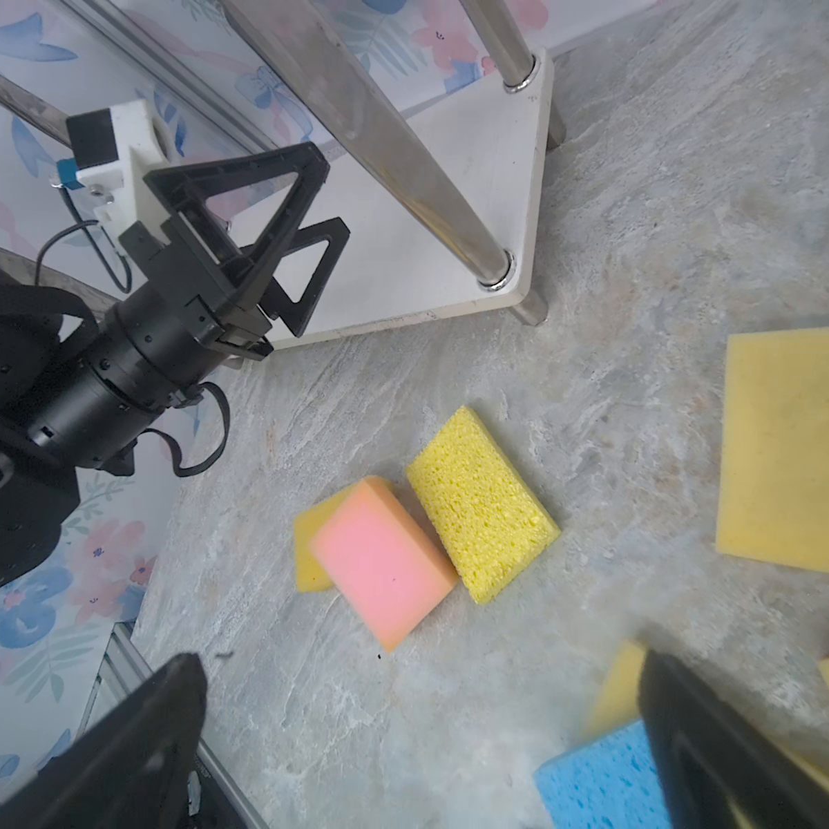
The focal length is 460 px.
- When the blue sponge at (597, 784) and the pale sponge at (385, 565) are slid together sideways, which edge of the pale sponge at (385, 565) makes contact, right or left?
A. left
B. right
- B.
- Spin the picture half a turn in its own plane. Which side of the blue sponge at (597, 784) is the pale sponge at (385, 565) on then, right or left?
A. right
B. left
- A.
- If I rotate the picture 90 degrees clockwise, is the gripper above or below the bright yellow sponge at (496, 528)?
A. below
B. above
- B.
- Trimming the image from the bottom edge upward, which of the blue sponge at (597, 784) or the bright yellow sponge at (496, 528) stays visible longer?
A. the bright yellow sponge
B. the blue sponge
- A.
